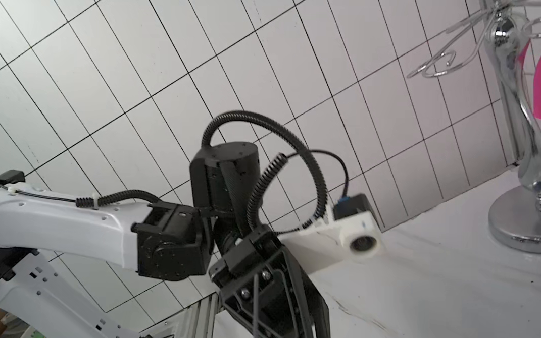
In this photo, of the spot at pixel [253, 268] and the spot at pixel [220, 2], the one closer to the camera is the spot at pixel [253, 268].
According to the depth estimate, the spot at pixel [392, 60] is 0.670 meters from the camera.
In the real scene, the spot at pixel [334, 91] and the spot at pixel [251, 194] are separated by 0.403 meters, point to point.
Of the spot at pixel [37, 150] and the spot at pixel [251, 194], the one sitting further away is the spot at pixel [37, 150].
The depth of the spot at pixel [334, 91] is 0.673 meters.
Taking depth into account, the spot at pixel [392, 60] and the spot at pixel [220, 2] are 0.333 meters apart.
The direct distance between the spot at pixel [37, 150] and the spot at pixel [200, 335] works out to 0.468 meters.
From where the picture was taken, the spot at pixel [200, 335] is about 0.667 meters away.
